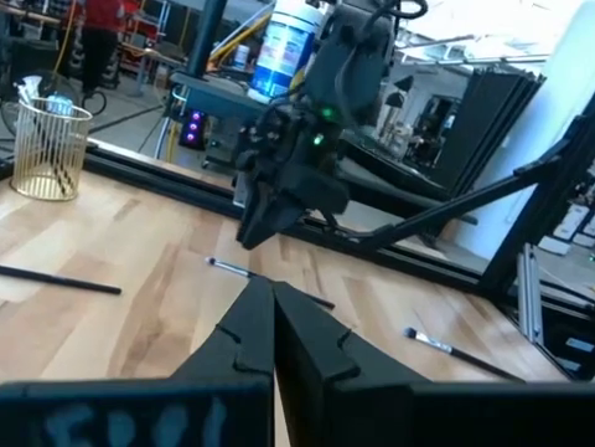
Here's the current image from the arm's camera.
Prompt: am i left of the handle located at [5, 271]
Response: no

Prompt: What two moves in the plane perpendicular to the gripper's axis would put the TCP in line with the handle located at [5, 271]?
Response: 203 millimetres to the left / 90 millimetres down

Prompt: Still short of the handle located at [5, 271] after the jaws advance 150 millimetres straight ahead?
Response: yes

